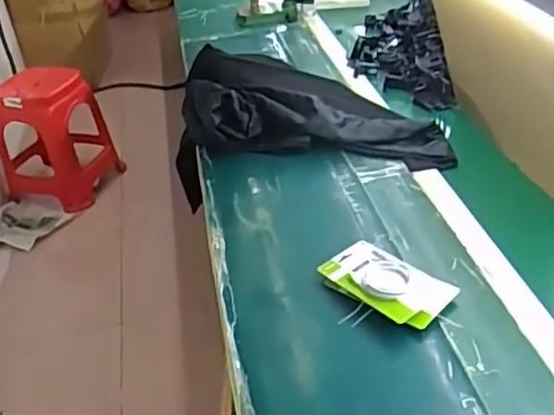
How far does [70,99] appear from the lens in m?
2.272

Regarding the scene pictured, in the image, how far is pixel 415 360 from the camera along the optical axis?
2.720 feet

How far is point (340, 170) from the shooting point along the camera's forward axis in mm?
1235

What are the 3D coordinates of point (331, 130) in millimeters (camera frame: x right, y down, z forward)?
(110, -155, 1255)

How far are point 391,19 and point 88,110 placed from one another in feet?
4.230

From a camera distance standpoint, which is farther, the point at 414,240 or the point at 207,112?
the point at 207,112

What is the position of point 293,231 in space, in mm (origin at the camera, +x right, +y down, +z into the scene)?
(30, 42, 1105)

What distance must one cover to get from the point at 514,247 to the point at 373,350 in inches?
17.38

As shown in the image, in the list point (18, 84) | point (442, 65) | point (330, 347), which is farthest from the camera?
point (18, 84)

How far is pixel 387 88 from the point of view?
1463 millimetres

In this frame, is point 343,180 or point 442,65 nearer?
point 343,180

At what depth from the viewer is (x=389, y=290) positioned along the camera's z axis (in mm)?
892

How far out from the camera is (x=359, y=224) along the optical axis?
3.543 feet

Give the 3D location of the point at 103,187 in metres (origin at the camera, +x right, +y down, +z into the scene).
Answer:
(-0.758, -0.087, 2.740)

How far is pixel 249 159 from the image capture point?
1.304 m

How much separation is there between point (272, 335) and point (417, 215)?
1.149 feet

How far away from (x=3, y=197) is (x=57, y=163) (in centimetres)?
24.3

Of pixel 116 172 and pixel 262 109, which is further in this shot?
pixel 116 172

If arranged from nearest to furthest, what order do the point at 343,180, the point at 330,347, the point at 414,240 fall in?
1. the point at 330,347
2. the point at 414,240
3. the point at 343,180

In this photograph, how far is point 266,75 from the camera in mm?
1346

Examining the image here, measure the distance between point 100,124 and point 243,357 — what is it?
1894mm

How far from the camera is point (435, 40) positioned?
1.489m

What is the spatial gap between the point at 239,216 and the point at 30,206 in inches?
61.22
